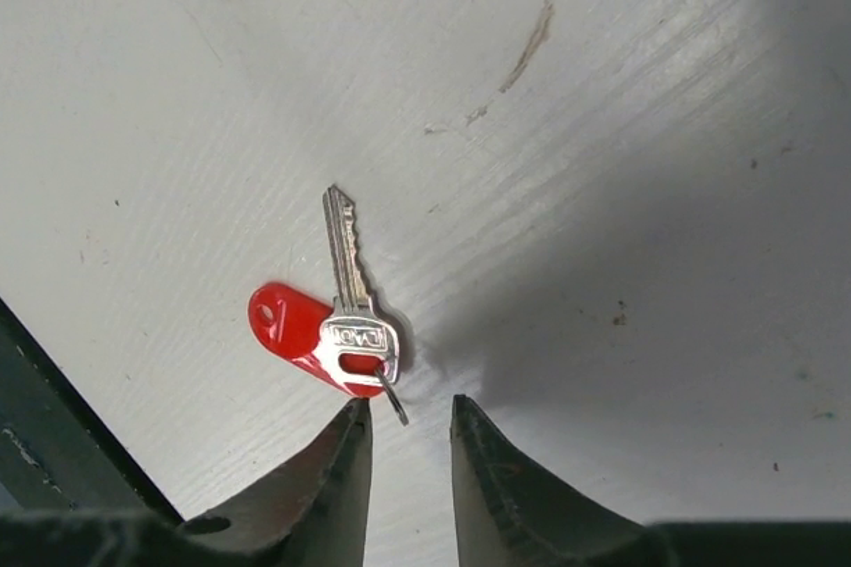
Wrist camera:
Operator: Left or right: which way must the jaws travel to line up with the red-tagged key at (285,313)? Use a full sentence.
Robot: With respect to the fingers, the red-tagged key at (285,313) is located on the left.
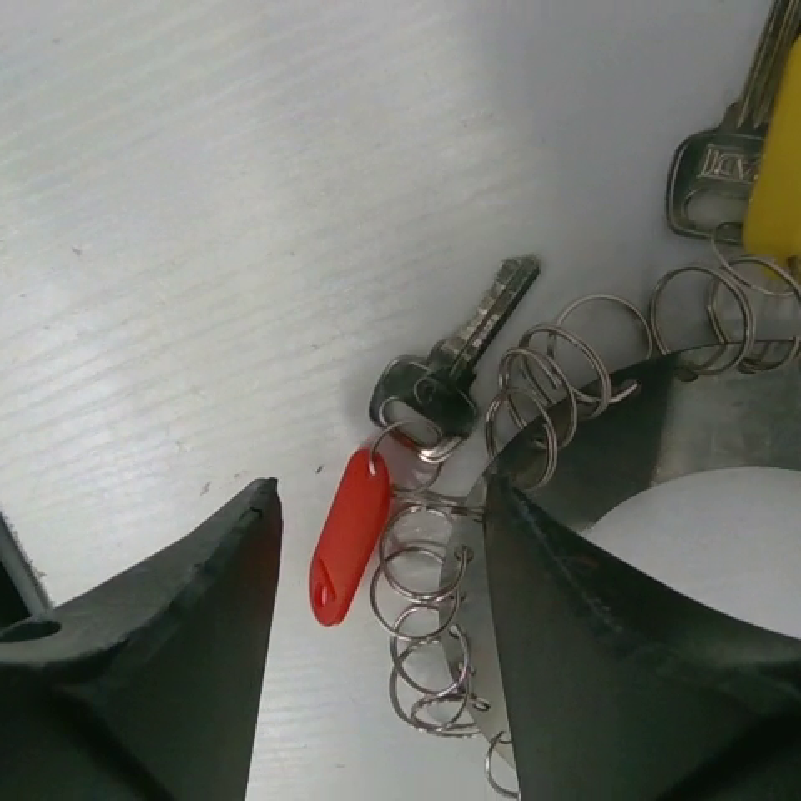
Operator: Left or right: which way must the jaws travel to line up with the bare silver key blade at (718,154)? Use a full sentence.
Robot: With respect to the fingers, the bare silver key blade at (718,154) is located on the right.
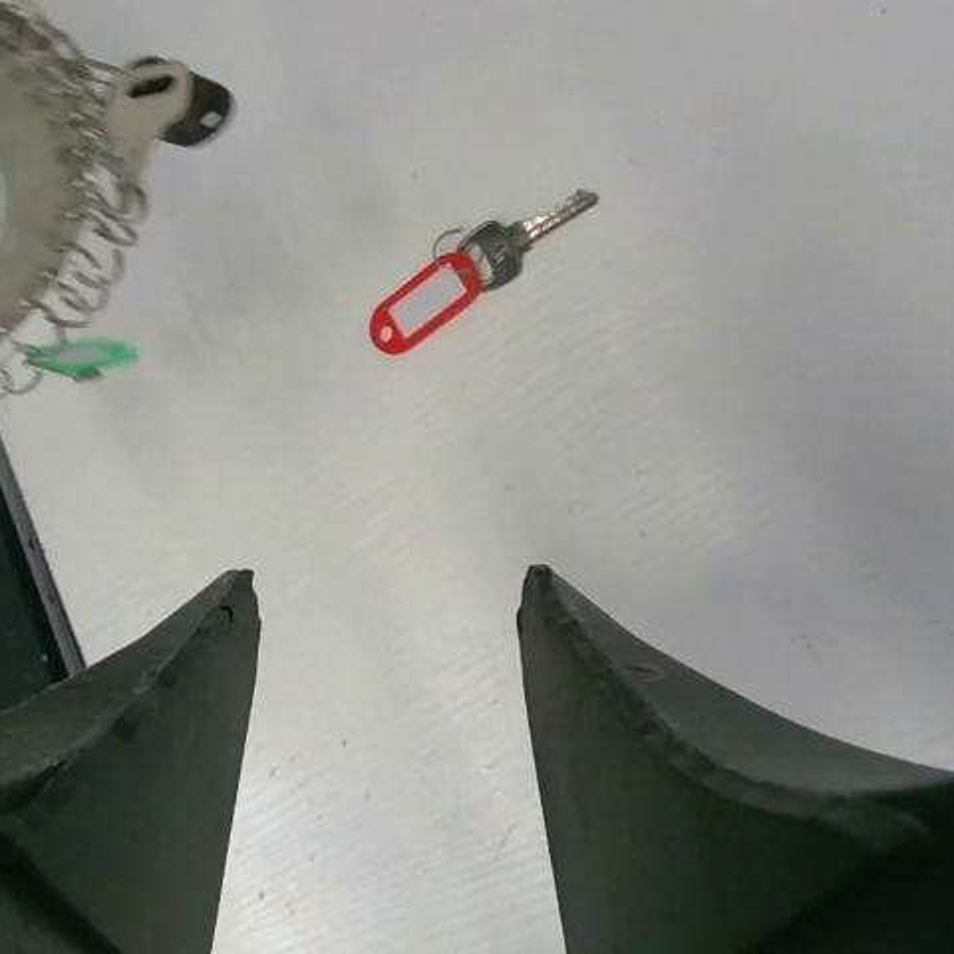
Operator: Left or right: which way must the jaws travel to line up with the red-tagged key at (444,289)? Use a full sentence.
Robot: With respect to the fingers, the red-tagged key at (444,289) is located on the right.
